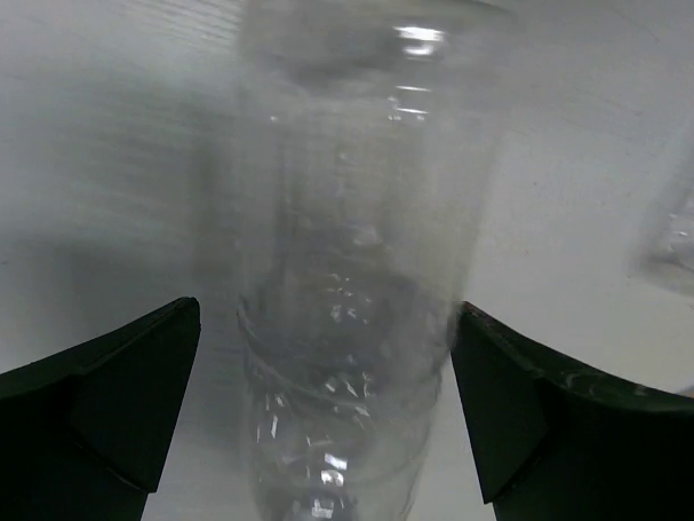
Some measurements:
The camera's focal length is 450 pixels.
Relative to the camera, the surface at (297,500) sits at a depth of 20.4 centimeters.
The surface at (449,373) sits 19.7 centimeters from the camera.
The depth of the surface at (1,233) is 13.4 centimeters.
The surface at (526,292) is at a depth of 18.9 centimeters.
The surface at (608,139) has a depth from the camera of 16.9 centimeters.
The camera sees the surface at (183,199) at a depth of 14.3 centimeters.
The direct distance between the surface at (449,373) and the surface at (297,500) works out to 9.1 centimeters.
